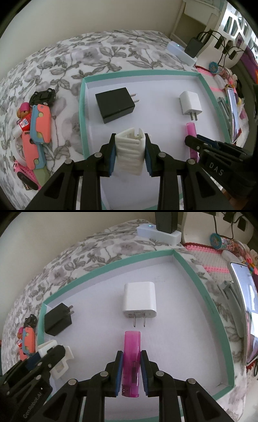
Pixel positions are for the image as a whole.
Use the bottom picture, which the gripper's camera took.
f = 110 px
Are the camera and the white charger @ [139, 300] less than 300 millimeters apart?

yes

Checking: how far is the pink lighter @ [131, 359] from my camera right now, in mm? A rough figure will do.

112

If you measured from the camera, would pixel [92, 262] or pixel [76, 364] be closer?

pixel [76, 364]

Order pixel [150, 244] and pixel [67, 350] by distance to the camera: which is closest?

pixel [67, 350]

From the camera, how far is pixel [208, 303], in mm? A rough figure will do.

112

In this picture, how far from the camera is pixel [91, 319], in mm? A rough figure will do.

164

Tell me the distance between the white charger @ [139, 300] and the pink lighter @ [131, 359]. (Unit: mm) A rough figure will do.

69

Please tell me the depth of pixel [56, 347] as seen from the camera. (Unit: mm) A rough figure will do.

114

